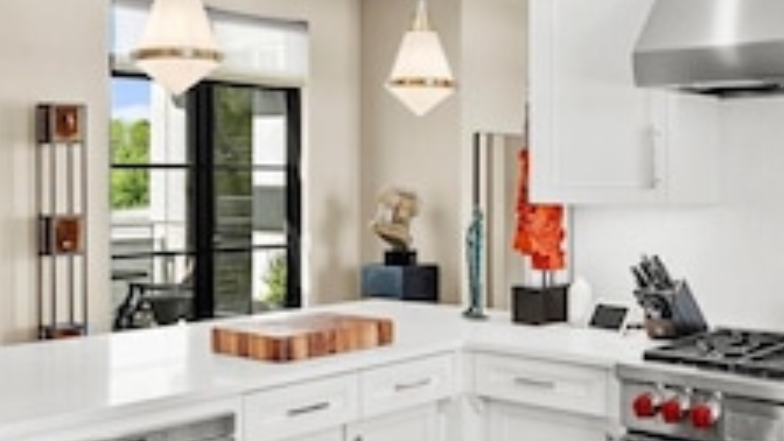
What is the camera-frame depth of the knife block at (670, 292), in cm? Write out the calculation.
Opposite edges: (651, 254), (681, 339)
Actual span parallel to the image plane ≈ 29.4 cm
Span in the image = √((681 − 651)² + (339 − 254)²) = 90 px
Focal length ≈ 1100 px
Depth = focal length × actual span ÷ span in the image = 1100 × 29.4 ÷ 90 = 359.3 cm
